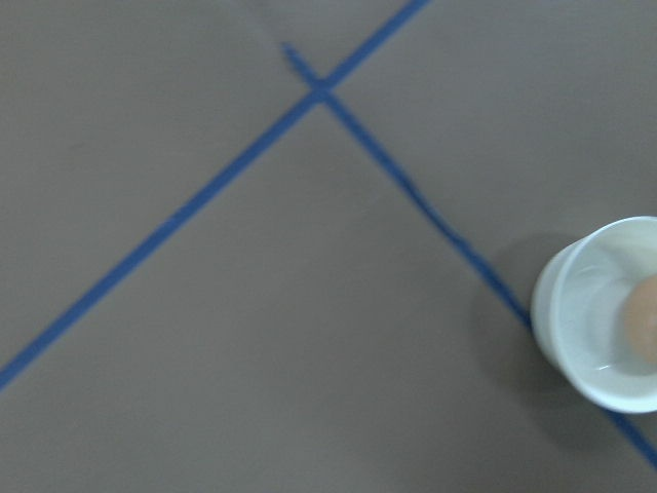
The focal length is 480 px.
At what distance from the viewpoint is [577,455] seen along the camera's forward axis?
0.338 meters

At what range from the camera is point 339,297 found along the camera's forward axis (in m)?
0.321

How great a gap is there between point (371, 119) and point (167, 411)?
236 millimetres

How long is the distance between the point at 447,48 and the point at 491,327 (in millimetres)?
199

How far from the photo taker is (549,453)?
0.335 meters

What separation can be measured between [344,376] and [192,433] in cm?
10.5

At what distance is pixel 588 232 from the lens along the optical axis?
346 mm

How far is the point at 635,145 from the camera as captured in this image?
0.352m

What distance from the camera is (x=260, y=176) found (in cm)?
31.8

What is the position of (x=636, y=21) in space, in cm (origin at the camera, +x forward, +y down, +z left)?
(35.6, -17.1, -23.1)

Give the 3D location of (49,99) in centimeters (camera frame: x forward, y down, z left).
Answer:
(30.5, -9.6, 17.9)

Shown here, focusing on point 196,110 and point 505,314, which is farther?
point 505,314

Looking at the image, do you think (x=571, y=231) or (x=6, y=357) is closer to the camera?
(x=6, y=357)

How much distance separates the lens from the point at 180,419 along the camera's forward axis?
307 mm

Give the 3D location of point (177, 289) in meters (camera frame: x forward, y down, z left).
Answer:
(0.310, 0.026, 0.098)

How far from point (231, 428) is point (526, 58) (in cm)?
32.9

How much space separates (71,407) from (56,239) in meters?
0.106

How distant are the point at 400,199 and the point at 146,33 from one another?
20.2cm

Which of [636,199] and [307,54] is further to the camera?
[636,199]

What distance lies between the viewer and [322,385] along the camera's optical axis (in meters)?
0.318

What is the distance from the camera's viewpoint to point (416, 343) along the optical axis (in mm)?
328
